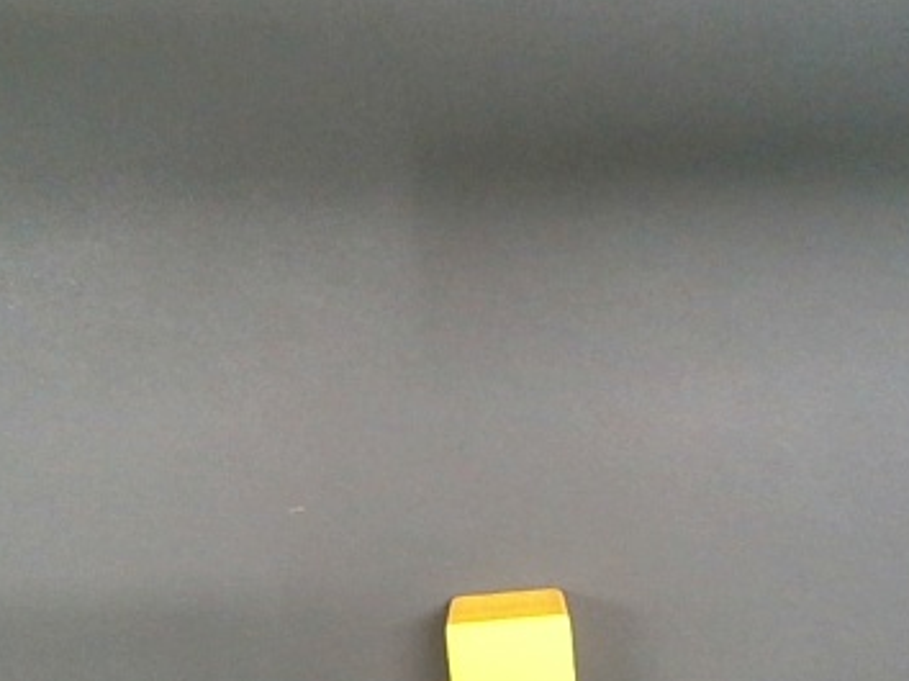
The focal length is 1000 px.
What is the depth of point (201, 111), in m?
0.43
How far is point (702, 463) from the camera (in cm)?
44.0
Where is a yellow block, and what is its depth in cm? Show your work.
Position in the image: (509, 646)
Opposite edges: (449, 670), (574, 659)
Apparent size = sqrt((574 - 449)^2 + (670 - 659)^2) = 125 px
Physical size ≈ 5.1 cm
Depth = focal length * physical size / apparent size = 1000 * 5.1 / 125 = 40.8 cm
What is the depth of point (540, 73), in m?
0.43
